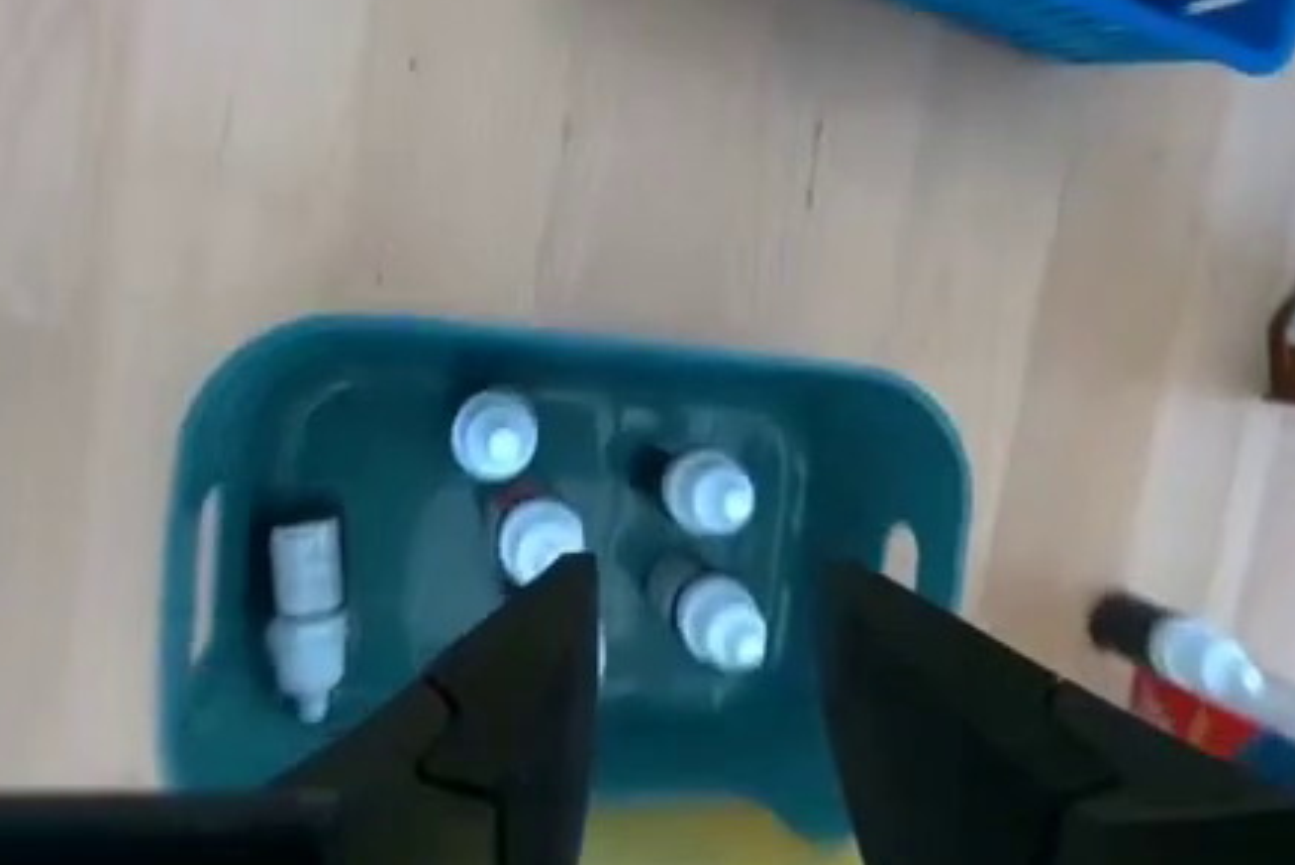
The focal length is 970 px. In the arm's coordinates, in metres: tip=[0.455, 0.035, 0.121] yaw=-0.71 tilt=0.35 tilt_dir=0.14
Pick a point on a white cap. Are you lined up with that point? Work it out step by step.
White cap: pixel (494, 426)
Going straight down, the gripper lands at: (540, 459)
Gap right in the image ≈ -0.015 m
Gap up in the image ≈ 0.012 m
Image right, in the arm's axes = (cos(yaw), sin(yaw)) = (cos(-0.71), sin(-0.71)) = (0.758, -0.652)
Image up, in the arm's axes = (-sin(yaw), cos(yaw)) = (0.652, 0.758)
Move = gap right * image right + gap up * image up = -0.015 * (0.758, -0.652) + 0.012 * (0.652, 0.758) = (-0.004, 0.019) m
Target = tip + move = (0.455, 0.035) + (-0.004, 0.019) = (0.451, 0.054) m
Length of the move = sqrt((-0.004)^2 + 0.019^2) = 0.019 m
Lined up (within 0.02 m)? 0.019 < 0.02, so yes
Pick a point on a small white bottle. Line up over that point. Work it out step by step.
Small white bottle: pixel (705, 480)
Going straight down, the gripper lands at: (540, 459)
Gap right in the image ≈ 0.029 m
Gap up in the image ≈ 0.000 m
Image right, in the arm's axes = (cos(yaw), sin(yaw)) = (cos(-0.71), sin(-0.71)) = (0.758, -0.652)
Image up, in the arm's axes = (-sin(yaw), cos(yaw)) = (0.652, 0.758)
Move = gap right * image right + gap up * image up = 0.029 * (0.758, -0.652) + 0.000 * (0.652, 0.758) = (0.022, -0.019) m
Target = tip + move = (0.455, 0.035) + (0.022, -0.019) = (0.477, 0.016) m
Length of the move = sqrt(0.022^2 + (-0.019)^2) = 0.029 m
Lined up before the move (within 0.02 m)? 0.029 >= 0.02, so no
